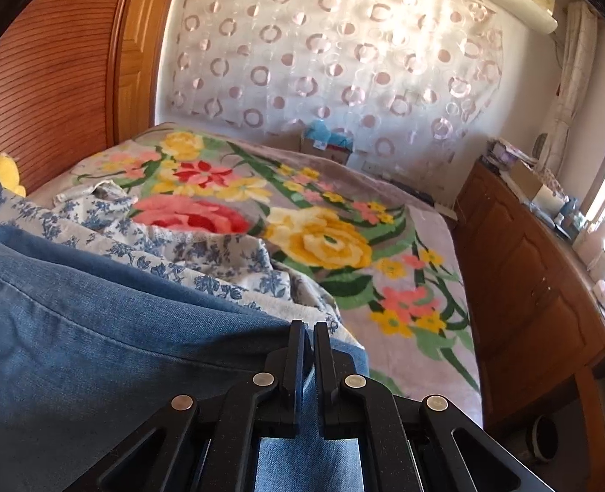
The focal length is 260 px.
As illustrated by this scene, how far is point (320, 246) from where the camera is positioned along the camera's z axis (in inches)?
27.57

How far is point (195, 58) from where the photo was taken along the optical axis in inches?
57.46

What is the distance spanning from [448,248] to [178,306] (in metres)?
0.970

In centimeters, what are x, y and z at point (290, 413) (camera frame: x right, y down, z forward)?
(-0.3, 4.5, 6.1)

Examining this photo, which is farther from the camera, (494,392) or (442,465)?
(494,392)

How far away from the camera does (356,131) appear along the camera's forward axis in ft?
5.329

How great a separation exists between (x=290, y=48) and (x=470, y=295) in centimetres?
187.3

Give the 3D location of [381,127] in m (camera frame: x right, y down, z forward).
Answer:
(0.512, -0.787, 1.563)

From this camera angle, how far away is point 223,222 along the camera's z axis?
26.58 inches

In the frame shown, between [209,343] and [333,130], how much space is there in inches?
69.50

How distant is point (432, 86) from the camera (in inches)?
50.79

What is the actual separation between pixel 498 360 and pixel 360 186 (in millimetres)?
988

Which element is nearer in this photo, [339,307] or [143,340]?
[143,340]

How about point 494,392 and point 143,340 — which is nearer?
point 143,340

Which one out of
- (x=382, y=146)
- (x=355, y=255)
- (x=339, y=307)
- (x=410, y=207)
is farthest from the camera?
(x=382, y=146)

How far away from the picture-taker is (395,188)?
1.117 meters

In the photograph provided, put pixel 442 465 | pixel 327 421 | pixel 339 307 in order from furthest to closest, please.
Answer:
pixel 339 307, pixel 327 421, pixel 442 465

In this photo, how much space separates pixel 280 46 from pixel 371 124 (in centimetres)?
80.9

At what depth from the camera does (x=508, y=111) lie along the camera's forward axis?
1216 mm

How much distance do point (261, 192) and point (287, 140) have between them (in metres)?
1.061

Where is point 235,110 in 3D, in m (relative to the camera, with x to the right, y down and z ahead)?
(-0.480, -0.979, 1.673)

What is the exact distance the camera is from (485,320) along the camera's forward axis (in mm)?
1043

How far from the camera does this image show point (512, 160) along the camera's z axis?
1166 millimetres
